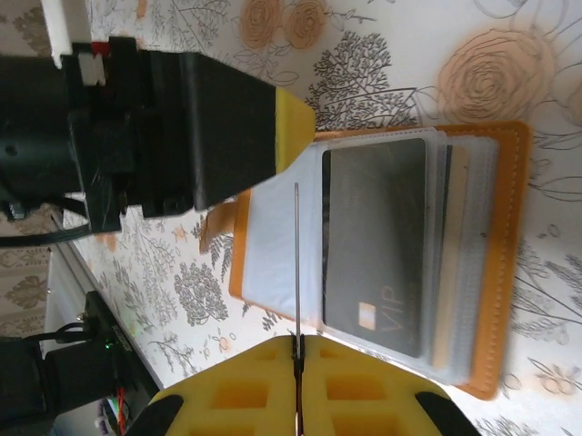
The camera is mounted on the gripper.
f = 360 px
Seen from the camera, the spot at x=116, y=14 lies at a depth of 37 cm.
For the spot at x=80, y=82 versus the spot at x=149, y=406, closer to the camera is the spot at x=149, y=406.
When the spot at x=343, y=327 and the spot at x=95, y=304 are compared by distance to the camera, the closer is the spot at x=343, y=327.
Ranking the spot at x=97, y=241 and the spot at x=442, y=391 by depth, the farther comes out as the spot at x=97, y=241.
